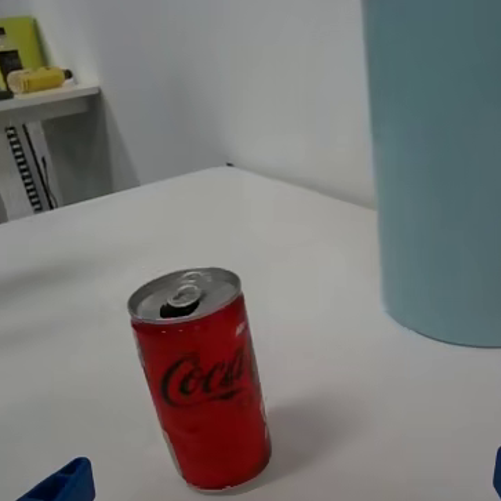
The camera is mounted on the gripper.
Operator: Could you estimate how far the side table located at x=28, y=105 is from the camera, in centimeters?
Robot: About 141.0 cm
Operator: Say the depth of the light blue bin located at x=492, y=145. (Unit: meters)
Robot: About 0.295 m
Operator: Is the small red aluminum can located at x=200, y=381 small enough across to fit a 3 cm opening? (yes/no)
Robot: No
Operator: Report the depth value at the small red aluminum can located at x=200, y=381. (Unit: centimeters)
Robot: About 23.9 cm
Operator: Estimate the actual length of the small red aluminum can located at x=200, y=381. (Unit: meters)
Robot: About 0.111 m
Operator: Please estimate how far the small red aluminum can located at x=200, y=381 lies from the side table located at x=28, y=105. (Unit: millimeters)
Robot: About 1459 mm
